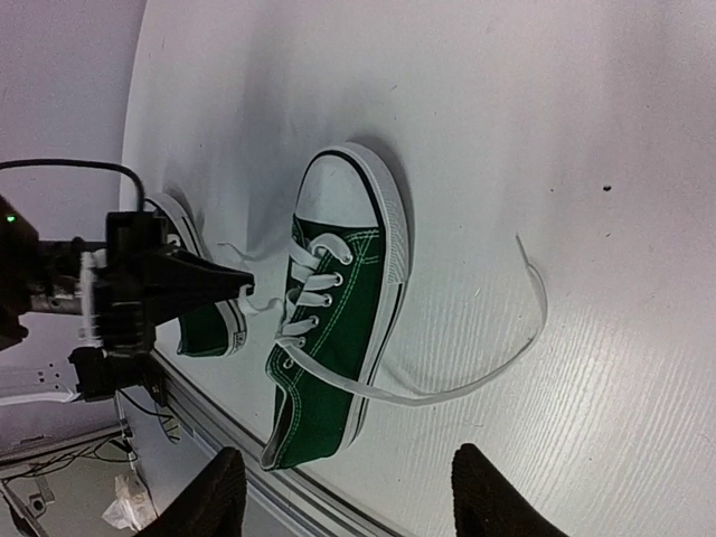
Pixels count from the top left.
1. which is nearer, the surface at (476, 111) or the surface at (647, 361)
surface at (647, 361)
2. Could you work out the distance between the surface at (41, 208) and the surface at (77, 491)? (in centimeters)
68.3
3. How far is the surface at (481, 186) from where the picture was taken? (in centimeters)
22.8
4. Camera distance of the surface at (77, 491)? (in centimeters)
67.8
